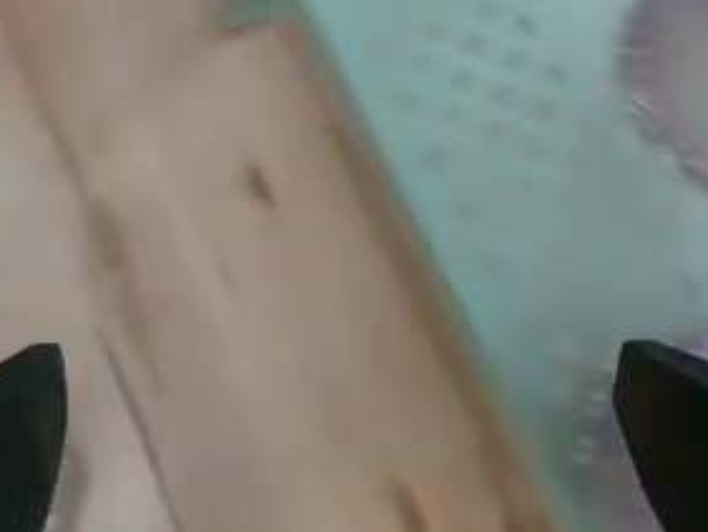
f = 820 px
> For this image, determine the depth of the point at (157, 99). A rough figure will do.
35 cm
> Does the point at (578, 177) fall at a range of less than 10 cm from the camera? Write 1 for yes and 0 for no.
0
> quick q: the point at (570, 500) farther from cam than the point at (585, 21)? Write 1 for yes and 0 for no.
0
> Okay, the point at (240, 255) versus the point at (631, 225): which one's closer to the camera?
the point at (631, 225)
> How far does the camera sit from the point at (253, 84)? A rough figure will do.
36 cm
